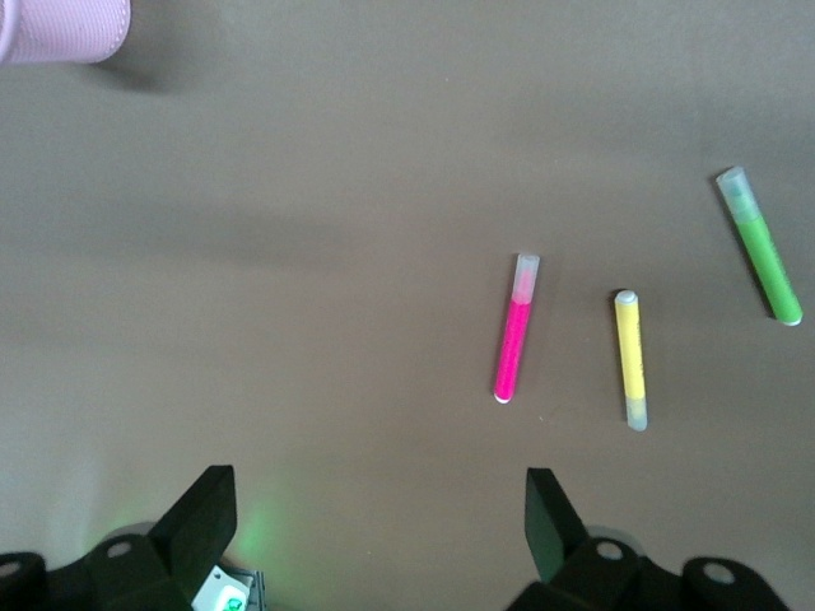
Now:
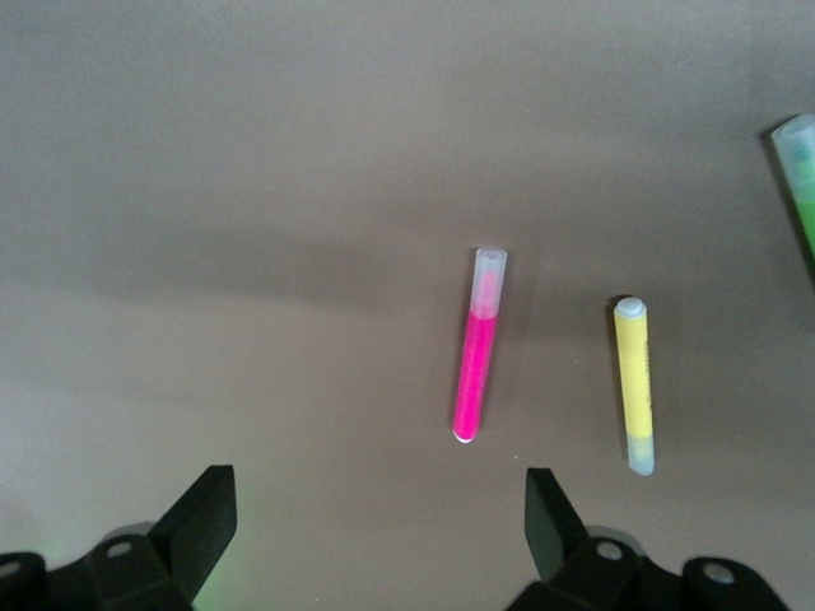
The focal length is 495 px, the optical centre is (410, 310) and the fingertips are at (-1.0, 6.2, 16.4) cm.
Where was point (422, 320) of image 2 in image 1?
[475, 306]
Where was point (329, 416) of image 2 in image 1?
[399, 382]
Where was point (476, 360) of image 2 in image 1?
[515, 337]
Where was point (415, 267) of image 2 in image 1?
[473, 267]
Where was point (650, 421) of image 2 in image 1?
[643, 386]
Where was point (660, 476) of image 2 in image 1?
[652, 431]
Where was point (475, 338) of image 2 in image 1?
[514, 321]
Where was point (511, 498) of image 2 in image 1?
[536, 455]
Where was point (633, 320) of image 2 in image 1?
[628, 306]
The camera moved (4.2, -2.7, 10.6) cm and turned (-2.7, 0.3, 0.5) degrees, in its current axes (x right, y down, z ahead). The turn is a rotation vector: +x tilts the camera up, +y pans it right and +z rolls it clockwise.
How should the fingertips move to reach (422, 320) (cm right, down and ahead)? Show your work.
In image 1: (475, 306)
Lens distortion: small
Without the rotation = (475, 306) rotated by (2.7, -0.3, -0.5) degrees = (472, 282)
Shift in x = 472 - 422 = 50 px
Pixels from centre = 472 - 410 = 62 px
Depth = (focal length * move right - pixels from centre * move ahead) / shift = (495 * 4.2 - 62 * 10.6) / 50 = (2079 - 657.2) / 50 = 1421.8 / 50 = 28.4 cm
Right of the camera = (x - centre x) * depth / focal length = (422 - 410) * 28.4 / 495 = 0.7 cm
Down from the camera = (y - centre y) * depth / focal length = (320 - 310) * 28.4 / 495 = 0.6 cm
Offset = (right, down, depth) - fingertips = (0.7, 0.6, 28.4) - (-1.0, 6.2, 16.4) = (1.7, -5.6, 12.0) cm
Between the fingers? no
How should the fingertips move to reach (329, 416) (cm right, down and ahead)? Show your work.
In image 1: (399, 382)
Lens distortion: small
Without the rotation = (399, 382) rotated by (2.7, -0.3, -0.5) degrees = (397, 358)
Shift in x = 397 - 329 = 68 px
Pixels from centre = 397 - 410 = -13 px
Depth = (focal length * move right - pixels from centre * move ahead) / shift = (495 * 4.2 - (-13) * 10.6) / 68 = (2079 - (-137.8)) / 68 = 2216.8 / 68 = 32.6 cm
Right of the camera = (x - centre x) * depth / focal length = (329 - 410) * 32.6 / 495 = -5.3 cm
Down from the camera = (y - centre y) * depth / focal length = (416 - 310) * 32.6 / 495 = 7.0 cm
Offset = (right, down, depth) - fingertips = (-5.3, 7.0, 32.6) - (-1.0, 6.2, 16.4) = (-4.3, 0.8, 16.2) cm
Between the fingers? no
